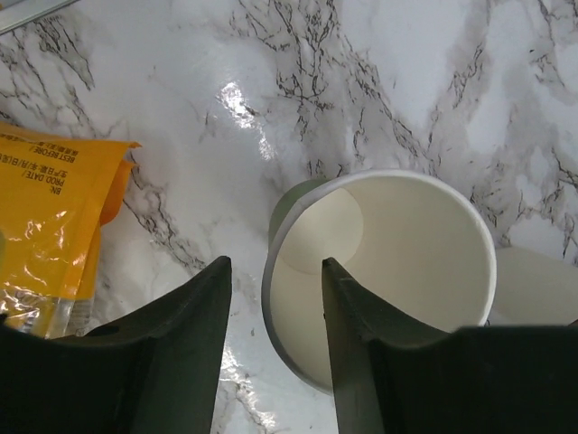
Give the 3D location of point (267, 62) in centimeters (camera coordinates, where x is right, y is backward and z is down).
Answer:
(-1.4, -20.9, -9.4)

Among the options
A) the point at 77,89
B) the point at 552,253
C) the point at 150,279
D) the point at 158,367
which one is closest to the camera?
the point at 158,367

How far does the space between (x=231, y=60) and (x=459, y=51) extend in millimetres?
145

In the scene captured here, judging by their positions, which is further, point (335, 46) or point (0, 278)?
point (335, 46)

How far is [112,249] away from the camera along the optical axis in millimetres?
215

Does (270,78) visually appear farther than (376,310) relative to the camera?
Yes

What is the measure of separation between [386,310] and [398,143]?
0.17 meters

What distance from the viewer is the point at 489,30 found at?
22.5cm

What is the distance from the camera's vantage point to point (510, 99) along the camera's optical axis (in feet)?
0.78

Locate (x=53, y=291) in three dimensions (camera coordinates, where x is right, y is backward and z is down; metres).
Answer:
(-0.101, -0.149, 0.030)

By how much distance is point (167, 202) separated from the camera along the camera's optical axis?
215mm

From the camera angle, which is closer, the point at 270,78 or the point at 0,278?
the point at 0,278

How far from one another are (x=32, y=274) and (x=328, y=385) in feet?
0.42

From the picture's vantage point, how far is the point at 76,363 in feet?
0.15

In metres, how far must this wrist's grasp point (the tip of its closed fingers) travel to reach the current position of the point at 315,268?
0.09

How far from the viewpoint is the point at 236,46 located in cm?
20.4

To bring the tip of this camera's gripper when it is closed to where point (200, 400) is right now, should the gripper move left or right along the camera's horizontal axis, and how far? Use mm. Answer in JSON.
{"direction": "left", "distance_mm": 19}

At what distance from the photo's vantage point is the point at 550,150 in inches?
9.78

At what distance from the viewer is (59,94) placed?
0.19 m

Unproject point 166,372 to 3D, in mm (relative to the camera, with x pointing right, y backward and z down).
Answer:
(-26, -73, 32)

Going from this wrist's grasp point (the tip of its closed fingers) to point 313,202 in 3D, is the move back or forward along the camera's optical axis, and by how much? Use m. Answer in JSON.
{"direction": "back", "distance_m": 0.032}

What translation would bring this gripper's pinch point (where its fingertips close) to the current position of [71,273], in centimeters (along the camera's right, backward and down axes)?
(-8.8, -0.1, 0.4)

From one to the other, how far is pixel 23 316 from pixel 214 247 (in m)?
0.10

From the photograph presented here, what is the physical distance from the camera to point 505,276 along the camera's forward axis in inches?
8.41

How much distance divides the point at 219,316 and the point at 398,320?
0.219ft

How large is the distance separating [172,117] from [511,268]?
225 mm

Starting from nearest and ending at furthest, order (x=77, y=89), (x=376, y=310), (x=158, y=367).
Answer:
1. (x=158, y=367)
2. (x=376, y=310)
3. (x=77, y=89)
